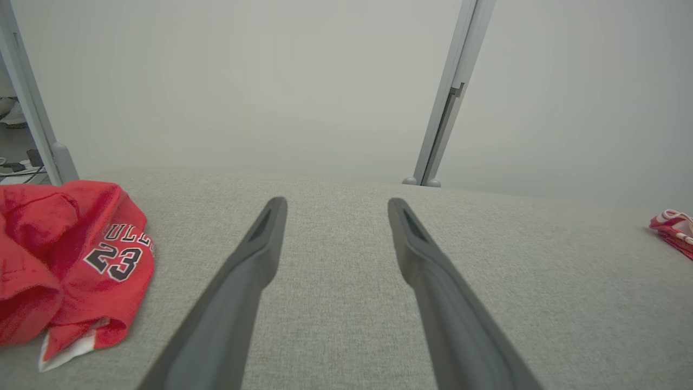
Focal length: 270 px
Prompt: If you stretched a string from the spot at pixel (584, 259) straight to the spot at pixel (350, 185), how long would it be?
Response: 12.2 inches.

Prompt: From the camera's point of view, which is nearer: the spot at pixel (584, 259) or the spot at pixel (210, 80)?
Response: The spot at pixel (584, 259).

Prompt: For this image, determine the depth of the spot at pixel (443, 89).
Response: 25.0 inches.

